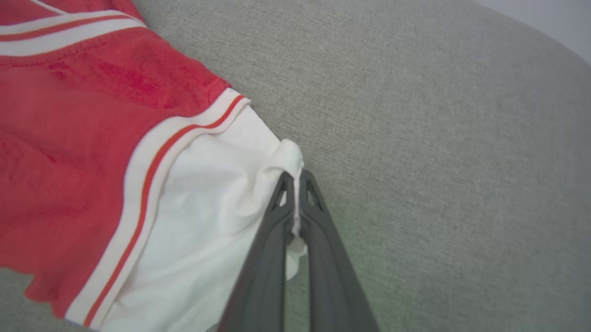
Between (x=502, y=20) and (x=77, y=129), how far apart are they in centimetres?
35.9

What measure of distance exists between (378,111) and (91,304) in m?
0.192

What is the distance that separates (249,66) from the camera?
6.12 inches

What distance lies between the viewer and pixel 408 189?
0.469ft

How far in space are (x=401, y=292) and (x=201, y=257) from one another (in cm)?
11.2

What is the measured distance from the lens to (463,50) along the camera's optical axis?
0.617ft

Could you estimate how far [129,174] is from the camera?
0.331 feet

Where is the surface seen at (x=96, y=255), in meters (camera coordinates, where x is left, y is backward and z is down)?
(0.095, -0.103, 0.044)

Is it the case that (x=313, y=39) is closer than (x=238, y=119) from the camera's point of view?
No

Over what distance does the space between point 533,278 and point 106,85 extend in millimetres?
285

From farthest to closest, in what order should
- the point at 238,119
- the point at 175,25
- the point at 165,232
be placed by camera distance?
1. the point at 175,25
2. the point at 238,119
3. the point at 165,232

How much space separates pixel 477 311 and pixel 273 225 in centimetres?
14.5

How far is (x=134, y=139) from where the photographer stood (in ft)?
0.326

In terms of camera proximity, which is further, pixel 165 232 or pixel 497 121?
pixel 497 121

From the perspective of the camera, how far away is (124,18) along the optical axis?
12.6cm

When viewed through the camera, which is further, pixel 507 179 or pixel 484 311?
pixel 507 179

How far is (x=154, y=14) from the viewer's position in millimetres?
161

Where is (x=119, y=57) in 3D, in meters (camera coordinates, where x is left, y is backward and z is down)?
(0.097, -0.121, -0.059)

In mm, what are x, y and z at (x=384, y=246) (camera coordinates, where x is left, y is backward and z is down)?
(-53, -132, 50)

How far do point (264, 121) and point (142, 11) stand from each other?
0.419 ft

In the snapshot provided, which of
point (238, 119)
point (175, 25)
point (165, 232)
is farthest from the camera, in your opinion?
point (175, 25)

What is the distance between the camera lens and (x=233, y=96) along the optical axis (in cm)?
13.8

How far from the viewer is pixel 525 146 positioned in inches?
6.49
